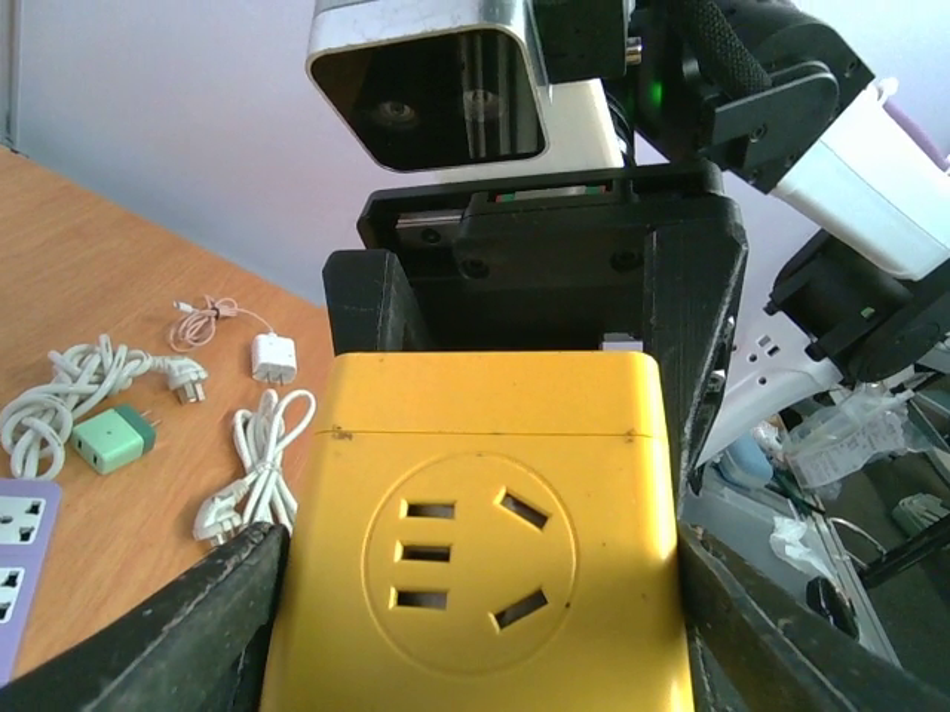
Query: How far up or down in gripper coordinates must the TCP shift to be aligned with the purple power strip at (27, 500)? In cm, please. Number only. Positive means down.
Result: 18.2
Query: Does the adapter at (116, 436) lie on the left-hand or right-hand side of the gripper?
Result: left
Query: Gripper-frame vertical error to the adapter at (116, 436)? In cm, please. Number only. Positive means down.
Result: 18.2
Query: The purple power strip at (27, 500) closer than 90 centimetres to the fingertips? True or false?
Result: true
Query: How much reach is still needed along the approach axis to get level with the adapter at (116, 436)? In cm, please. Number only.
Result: 29.8
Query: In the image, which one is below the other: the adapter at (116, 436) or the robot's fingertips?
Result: the robot's fingertips
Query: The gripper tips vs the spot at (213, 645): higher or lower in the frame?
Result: higher
